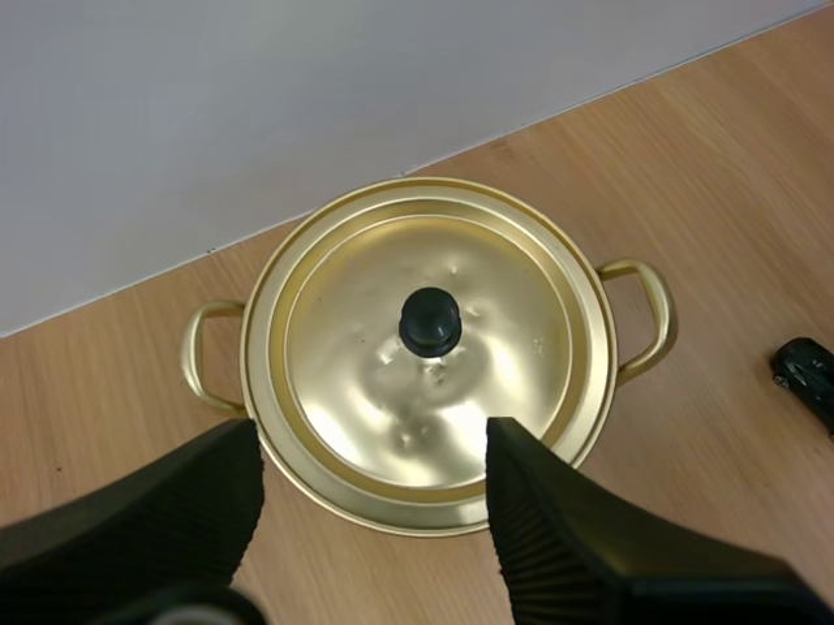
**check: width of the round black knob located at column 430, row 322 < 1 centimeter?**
No

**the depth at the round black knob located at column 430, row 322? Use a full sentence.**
The round black knob located at column 430, row 322 sits 21 centimeters from the camera.

